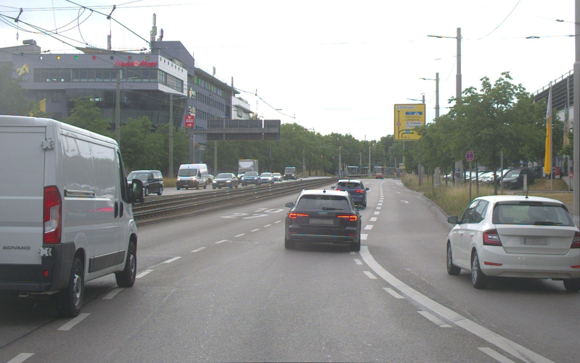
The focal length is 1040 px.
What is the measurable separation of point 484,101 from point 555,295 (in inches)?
1069

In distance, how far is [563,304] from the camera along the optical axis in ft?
49.4

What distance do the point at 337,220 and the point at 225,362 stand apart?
45.5 ft

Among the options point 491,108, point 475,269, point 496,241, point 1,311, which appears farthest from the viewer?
point 491,108

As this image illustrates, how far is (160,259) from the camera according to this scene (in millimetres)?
21790

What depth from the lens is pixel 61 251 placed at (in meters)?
10.5

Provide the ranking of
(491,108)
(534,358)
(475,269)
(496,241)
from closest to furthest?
(534,358) → (496,241) → (475,269) → (491,108)

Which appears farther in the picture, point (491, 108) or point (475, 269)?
point (491, 108)

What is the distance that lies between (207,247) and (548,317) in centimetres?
1302

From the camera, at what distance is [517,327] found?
12109mm

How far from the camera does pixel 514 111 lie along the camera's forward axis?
4336 centimetres

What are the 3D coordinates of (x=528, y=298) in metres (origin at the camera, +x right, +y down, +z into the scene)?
(3.63, 1.81, 15.65)

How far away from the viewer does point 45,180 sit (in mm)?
10220

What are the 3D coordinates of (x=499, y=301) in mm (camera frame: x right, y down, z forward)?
(3098, 1793, 15137)

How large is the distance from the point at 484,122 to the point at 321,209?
20863 mm

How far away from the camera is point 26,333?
10.8m

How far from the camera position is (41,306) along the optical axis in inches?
399

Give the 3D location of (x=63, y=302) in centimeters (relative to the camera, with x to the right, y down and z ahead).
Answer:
(-230, 127, 1058)

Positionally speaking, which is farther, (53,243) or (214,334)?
(214,334)

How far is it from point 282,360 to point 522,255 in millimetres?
6393

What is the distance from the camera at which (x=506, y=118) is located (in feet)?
141

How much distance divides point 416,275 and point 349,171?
425 cm

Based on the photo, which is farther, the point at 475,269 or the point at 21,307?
the point at 475,269
